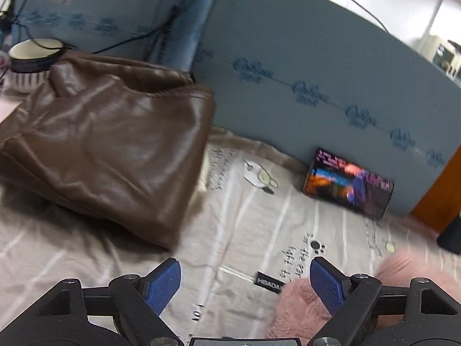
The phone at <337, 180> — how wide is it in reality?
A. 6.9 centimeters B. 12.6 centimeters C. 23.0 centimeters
A
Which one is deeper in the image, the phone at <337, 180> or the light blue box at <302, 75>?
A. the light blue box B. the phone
B
